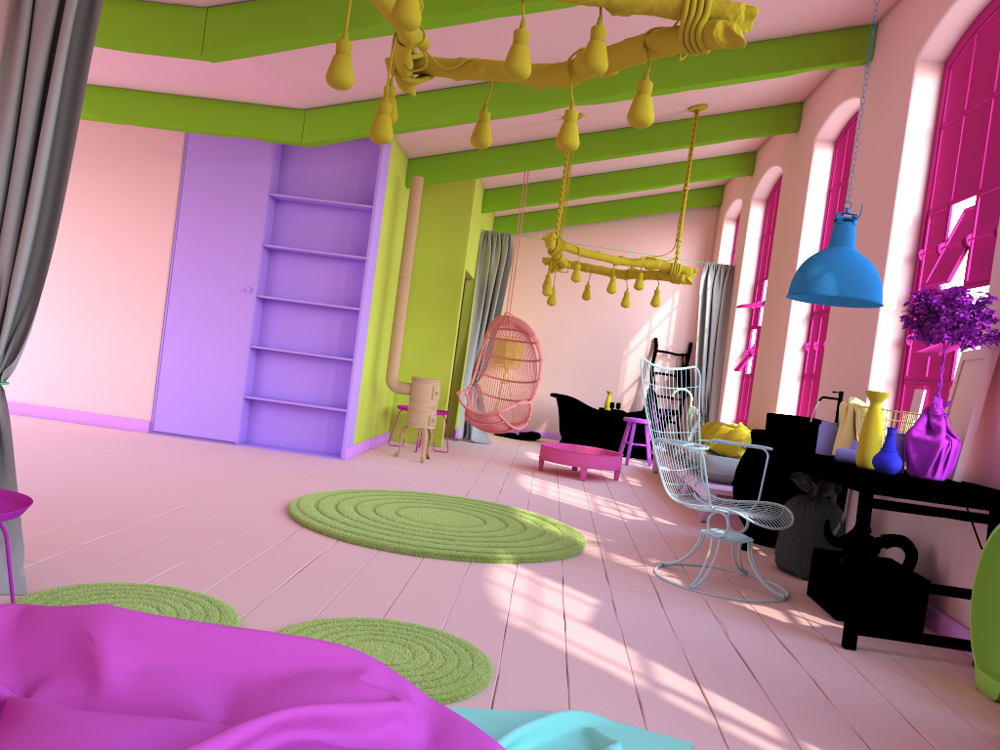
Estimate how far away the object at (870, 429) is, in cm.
429.2
